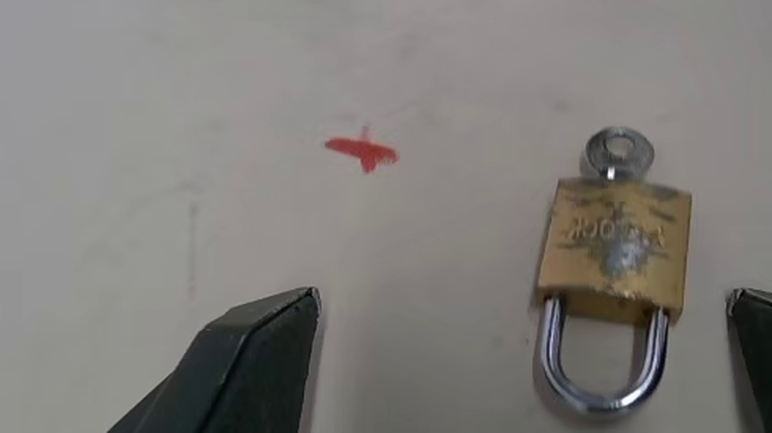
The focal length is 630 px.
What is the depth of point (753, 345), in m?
0.096
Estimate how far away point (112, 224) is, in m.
0.116
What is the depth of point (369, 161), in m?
0.120
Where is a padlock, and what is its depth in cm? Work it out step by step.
Position in the image: (618, 236)
Edge pixels: (540, 266), (685, 278)
Apparent size = √((685 − 540)² + (278 − 266)²) = 145 px
True size ≈ 2.3 cm
Distance from the camera = focal length × true size ÷ apparent size = 630 × 2.3 ÷ 145 = 10.0 cm
